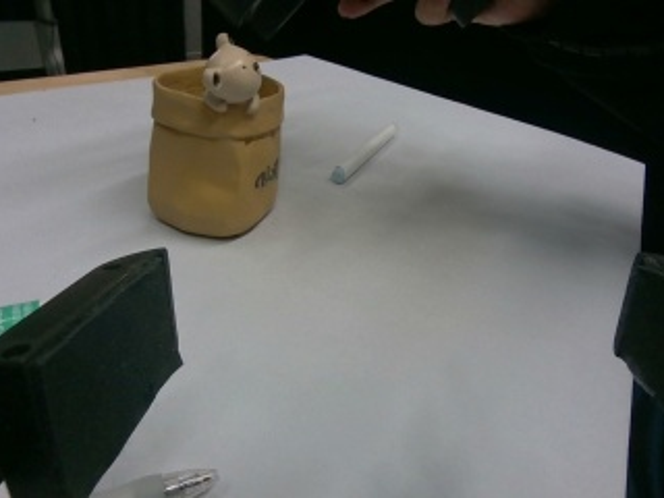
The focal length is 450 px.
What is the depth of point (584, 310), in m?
0.27
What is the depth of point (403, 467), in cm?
16.3
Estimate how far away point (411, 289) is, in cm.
25.3
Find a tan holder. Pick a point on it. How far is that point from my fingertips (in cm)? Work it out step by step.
Where the fingertips would meet: at (390, 279), depth: about 11.4 cm
Tan holder: at (210, 164), depth: about 23.6 cm
Forward = object depth - fingertip depth = 23.6 - 11.4 = 12.2 cm
Right of the fingertips: about -8.4 cm
Down from the fingertips: about -5.2 cm
Total distance = sqrt(forward^2 + right^2 + down^2) = sqrt(12.2^2 + (-8.4)^2 + (-5.2)^2) = 15.7 cm
